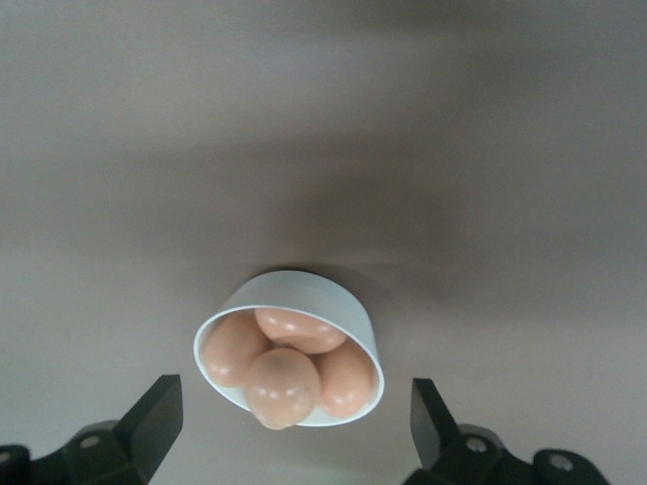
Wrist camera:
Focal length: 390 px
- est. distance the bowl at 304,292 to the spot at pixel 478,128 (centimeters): 12.3
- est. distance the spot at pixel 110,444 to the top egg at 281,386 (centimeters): 10.9
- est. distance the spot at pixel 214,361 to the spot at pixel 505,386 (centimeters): 20.9
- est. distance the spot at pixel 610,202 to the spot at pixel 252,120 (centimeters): 18.3
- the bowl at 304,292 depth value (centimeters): 22.2
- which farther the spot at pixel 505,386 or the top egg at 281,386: spot at pixel 505,386
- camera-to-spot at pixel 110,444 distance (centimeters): 10.6
